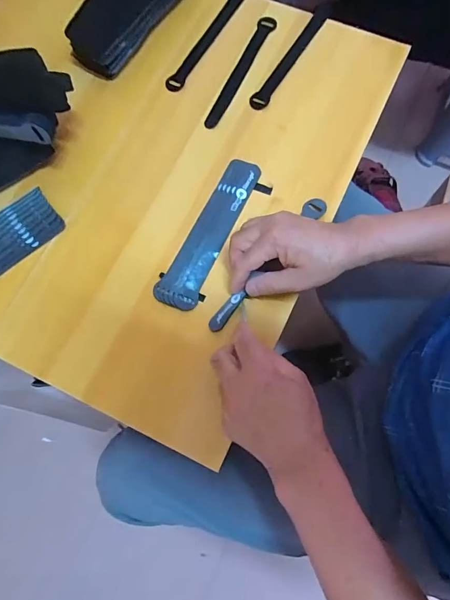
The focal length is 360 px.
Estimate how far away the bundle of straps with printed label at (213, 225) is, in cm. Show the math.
Edge pixels: (256, 166), (170, 306)
Actual span ≈ 19.9 cm
Span in pixels = √((256 − 170)² + (306 − 166)²) = 164 px
Depth = focal length × actual span / span in pixels = 360 × 19.9 / 164 = 43.7 cm
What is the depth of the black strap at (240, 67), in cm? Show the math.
Edge pixels: (271, 17), (205, 127)
Actual span ≈ 17.8 cm
Span in pixels = √((271 − 205)² + (127 − 17)²) = 128 px
Depth = focal length × actual span / span in pixels = 360 × 17.8 / 128 = 50.1 cm
